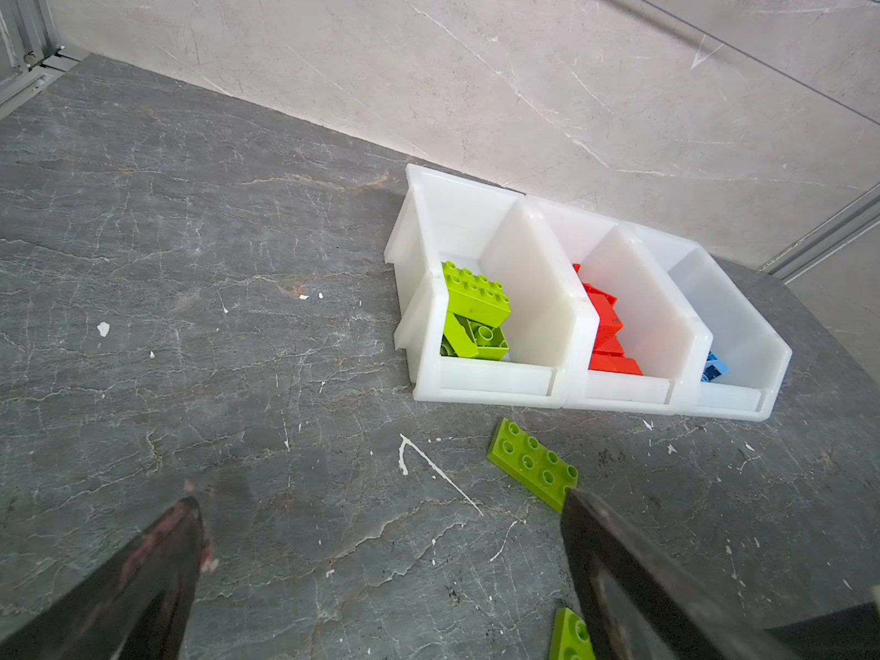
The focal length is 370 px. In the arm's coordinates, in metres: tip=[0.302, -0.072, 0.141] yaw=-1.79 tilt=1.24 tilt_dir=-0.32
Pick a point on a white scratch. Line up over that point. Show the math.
White scratch: pixel (405, 443)
Going straight down, the gripper lands at: (308, 606)
Gap right in the image ≈ 0.053 m
Gap up in the image ≈ 0.085 m
Image right, in the arm's axes = (cos(yaw), sin(yaw)) = (cos(-1.79), sin(-1.79)) = (-0.217, -0.976)
Image up, in the arm's axes = (-sin(yaw), cos(yaw)) = (0.976, -0.217)
Move = gap right × image right + gap up × image up = 0.053 × (-0.217, -0.976) + 0.085 × (0.976, -0.217) = (0.071, -0.070) m
New position = tip + move = (0.302, -0.072) + (0.071, -0.070) = (0.373, -0.142) m
Distance to move = √(0.071² + (-0.070)²) = 0.100 m
Lined up to begin with (within 0.02 m)? 0.100 ≥ 0.02, so no
